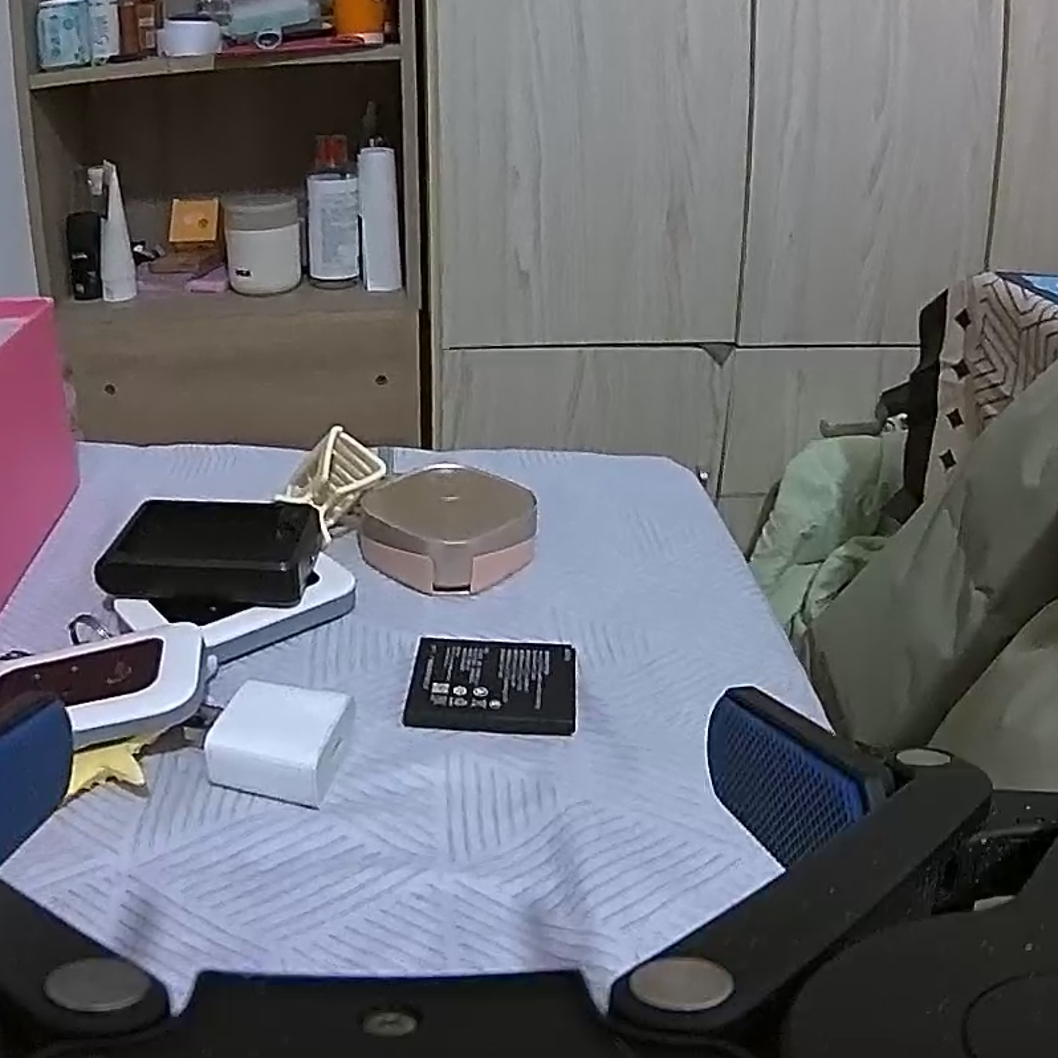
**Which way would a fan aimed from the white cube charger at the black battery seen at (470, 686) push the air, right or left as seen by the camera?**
right

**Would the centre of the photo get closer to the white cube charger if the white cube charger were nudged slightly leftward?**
no

